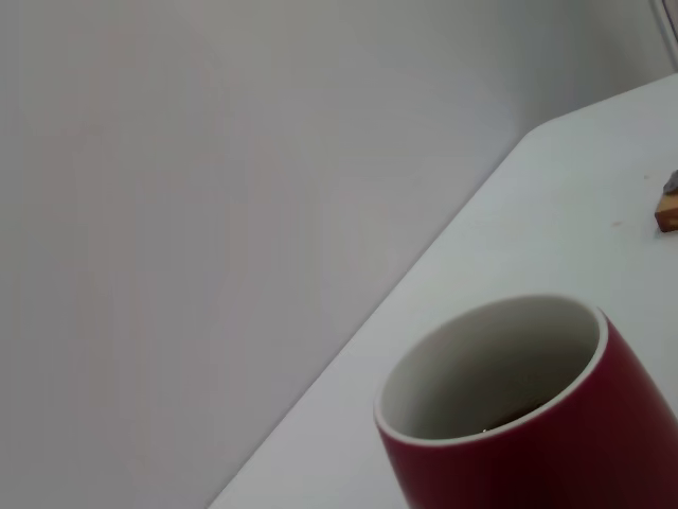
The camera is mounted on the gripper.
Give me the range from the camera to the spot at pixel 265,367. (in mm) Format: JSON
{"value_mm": 464}
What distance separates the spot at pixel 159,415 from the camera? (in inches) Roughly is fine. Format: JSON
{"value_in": 16}
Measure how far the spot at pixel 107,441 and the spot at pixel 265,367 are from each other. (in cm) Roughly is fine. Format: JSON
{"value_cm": 12}
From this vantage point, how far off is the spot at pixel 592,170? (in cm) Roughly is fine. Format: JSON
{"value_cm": 60}
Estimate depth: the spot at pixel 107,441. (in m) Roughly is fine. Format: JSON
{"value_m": 0.38}
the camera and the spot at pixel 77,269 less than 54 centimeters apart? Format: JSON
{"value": true}
